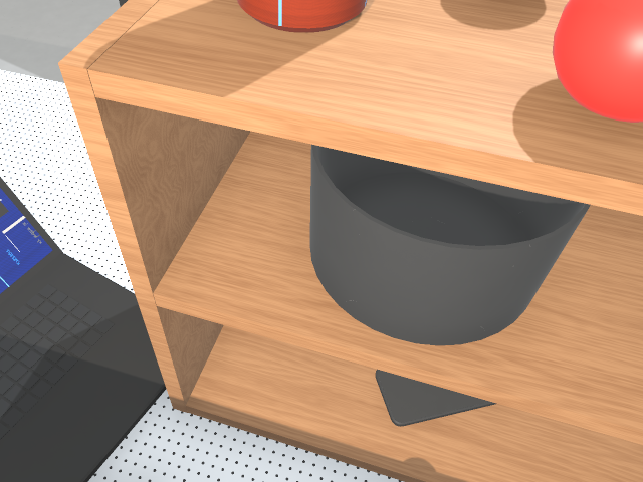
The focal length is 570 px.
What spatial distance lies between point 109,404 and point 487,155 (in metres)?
0.500

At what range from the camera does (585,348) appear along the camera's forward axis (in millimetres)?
435

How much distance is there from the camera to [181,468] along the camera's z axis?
57.2 centimetres

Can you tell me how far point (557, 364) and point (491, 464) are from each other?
0.661ft

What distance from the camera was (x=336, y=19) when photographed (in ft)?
1.066

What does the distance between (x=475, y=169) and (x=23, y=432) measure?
0.538 m

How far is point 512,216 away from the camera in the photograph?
1.702ft

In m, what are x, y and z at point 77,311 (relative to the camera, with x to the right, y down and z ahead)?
(-0.294, 0.085, 0.673)

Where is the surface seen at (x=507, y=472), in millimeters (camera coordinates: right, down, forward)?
(185, 230, 572)

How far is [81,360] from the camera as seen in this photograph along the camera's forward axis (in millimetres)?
632

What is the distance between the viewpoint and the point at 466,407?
607mm

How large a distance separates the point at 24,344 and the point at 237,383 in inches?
9.98

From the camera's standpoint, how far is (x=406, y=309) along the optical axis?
40.1 cm

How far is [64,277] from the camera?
707 millimetres

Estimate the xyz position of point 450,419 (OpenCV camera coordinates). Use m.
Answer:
(0.136, 0.189, 0.605)

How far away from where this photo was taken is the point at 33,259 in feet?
2.315

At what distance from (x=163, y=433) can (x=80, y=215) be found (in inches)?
14.11
